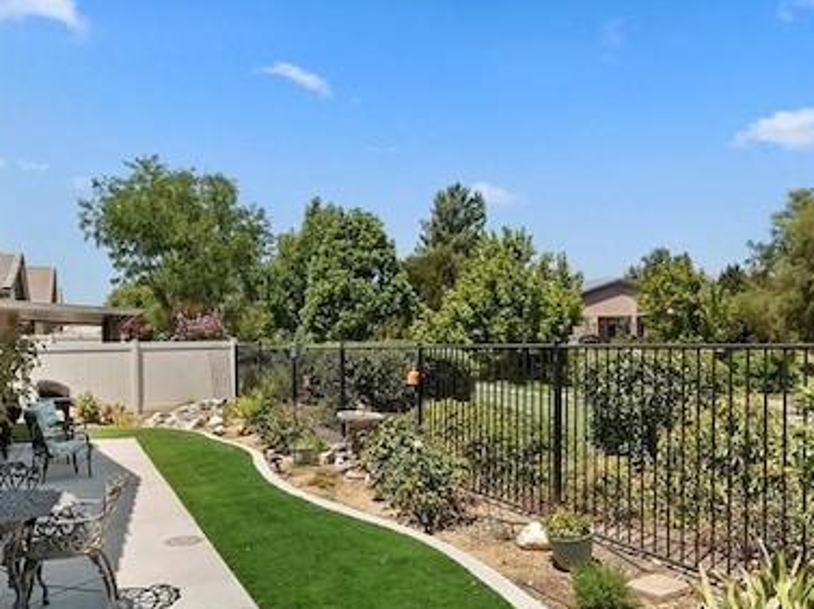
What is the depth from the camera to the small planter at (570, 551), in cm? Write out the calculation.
Edges: (549, 545), (593, 545)
Physical span across the line of sight: about 33.6 cm
Apparent span = 593 - 549 = 44 px
Focal length: about 700 px
Depth = focal length * physical span / apparent span = 700 * 33.6 / 44 = 534.5 cm
